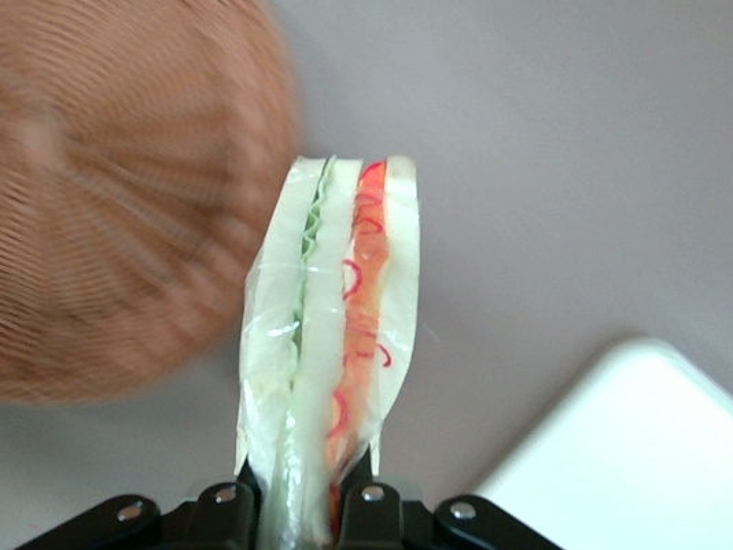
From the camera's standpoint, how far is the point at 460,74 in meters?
0.314

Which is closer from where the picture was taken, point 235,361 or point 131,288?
point 131,288

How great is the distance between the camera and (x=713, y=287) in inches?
14.06

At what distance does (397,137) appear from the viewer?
322 millimetres

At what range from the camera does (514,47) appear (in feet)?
1.023

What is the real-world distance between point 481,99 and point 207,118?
0.160 m

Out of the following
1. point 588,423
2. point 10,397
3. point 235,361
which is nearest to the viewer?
point 10,397

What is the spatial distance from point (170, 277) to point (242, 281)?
61 mm

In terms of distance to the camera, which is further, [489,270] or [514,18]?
[489,270]

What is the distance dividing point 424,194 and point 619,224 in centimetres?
12.7

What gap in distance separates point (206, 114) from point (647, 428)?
0.363 m

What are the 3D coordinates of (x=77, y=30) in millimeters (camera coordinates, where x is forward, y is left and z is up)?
(287, 158, 133)

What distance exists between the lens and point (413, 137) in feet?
1.058

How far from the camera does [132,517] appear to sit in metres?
0.105

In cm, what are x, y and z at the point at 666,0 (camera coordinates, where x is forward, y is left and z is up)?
(30.9, -17.2, 15.7)

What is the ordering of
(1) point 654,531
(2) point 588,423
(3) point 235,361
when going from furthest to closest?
(1) point 654,531 > (2) point 588,423 > (3) point 235,361

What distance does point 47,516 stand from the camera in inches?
15.05

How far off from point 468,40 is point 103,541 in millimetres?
302

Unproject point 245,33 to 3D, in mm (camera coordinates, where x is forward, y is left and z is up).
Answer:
(262, 60, 119)

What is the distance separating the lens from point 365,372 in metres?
0.132

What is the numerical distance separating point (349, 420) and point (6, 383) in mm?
263

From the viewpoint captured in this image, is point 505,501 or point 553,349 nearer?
point 553,349

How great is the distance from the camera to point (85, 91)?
0.295 metres
